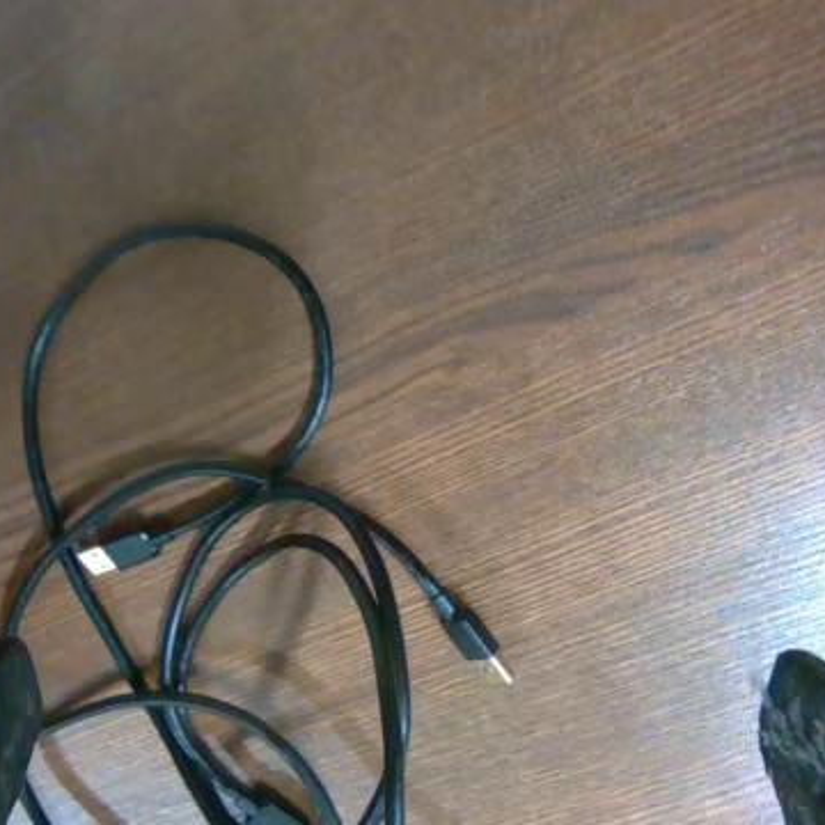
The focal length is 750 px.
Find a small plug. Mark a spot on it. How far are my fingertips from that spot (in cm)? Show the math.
Where the fingertips would meet: pixel (404, 685), depth ~ 9.5 cm
Small plug: pixel (466, 629), depth ~ 27.1 cm
Ahead = object depth - fingertip depth = 27.1 - 9.5 = 17.6 cm
Right of the fingertips ~ 2.2 cm
Down from the fingertips ~ 4.4 cm
Total distance = sqrt(ahead**2 + right**2 + down**2) = sqrt(17.6**2 + 2.2**2 + 4.4**2) = 18.3 cm
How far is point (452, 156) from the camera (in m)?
0.265
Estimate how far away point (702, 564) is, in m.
0.258
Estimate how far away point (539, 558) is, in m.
0.268
